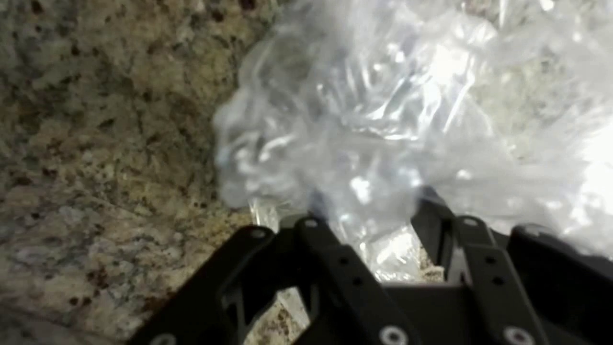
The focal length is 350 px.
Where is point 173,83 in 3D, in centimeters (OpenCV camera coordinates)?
(-6.3, -4.2, 16.3)

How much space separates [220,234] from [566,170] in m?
0.19

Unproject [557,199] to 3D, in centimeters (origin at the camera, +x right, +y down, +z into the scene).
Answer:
(13.6, 1.4, 19.1)

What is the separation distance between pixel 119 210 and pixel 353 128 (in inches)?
4.97

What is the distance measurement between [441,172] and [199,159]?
0.12 metres

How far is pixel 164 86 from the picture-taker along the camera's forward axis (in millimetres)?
163

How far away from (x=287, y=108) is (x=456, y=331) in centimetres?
12.3

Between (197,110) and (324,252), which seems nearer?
(324,252)

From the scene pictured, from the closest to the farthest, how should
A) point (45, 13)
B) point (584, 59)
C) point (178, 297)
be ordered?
point (178, 297) < point (45, 13) < point (584, 59)

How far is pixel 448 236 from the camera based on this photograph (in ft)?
0.44

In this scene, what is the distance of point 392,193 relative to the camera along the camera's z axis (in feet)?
0.56

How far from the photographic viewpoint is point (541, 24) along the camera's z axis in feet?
0.56

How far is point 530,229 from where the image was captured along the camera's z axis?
0.399 feet

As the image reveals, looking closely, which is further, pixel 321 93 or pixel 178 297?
pixel 321 93

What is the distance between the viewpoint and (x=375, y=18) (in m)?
0.16

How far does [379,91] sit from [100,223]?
6.04 inches

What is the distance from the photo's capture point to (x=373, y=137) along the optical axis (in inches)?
6.93

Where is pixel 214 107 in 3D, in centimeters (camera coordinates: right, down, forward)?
(-4.6, -3.2, 17.1)

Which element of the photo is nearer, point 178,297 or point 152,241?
point 178,297

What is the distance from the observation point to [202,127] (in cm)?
17.4

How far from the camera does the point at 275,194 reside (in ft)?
0.59

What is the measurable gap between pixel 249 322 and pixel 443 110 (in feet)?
0.44

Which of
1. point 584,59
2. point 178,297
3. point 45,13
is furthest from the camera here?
point 584,59
